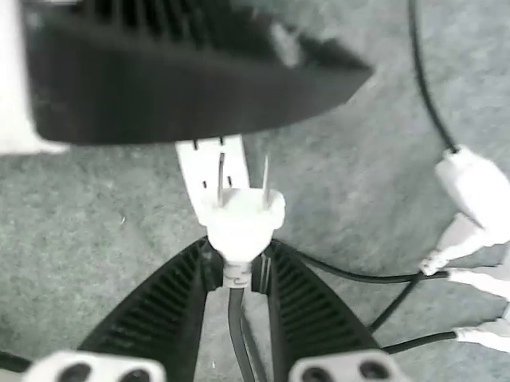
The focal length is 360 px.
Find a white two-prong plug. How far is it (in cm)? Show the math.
Location: (241, 218)
Edge pixels: (201, 204), (272, 233)
Apparent size = √((272 − 201)² + (233 − 204)²) = 77 px
Real size ≈ 2.5 cm
Distance from the camera = focal length × real size / apparent size = 360 × 2.5 / 77 = 11.7 cm
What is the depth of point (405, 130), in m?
0.191
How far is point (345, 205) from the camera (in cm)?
20.4
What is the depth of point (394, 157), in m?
0.196
